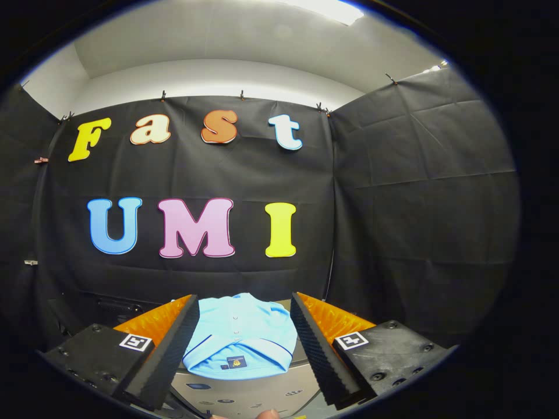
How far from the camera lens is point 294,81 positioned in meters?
1.752

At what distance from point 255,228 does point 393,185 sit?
0.743 m

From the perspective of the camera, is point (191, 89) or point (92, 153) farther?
point (191, 89)

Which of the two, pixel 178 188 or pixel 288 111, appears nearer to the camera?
pixel 178 188

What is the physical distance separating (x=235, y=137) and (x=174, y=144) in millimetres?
338

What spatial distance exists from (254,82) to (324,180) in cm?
143.5

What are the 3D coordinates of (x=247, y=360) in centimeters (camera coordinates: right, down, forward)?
(-4.0, 30.2, 22.7)

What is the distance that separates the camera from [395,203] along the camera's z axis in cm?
81.1

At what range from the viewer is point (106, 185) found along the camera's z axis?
666mm

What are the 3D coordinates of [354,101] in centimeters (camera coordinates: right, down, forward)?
(56.3, -85.3, 104.7)

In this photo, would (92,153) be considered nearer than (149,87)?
Yes

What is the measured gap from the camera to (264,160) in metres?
1.012

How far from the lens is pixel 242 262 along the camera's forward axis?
870mm

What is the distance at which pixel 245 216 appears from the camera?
0.917 m

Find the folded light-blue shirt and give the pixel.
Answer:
(240,340)

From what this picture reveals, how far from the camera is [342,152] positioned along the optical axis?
1.115 metres

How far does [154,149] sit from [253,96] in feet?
2.614

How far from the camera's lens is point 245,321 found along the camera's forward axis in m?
0.345
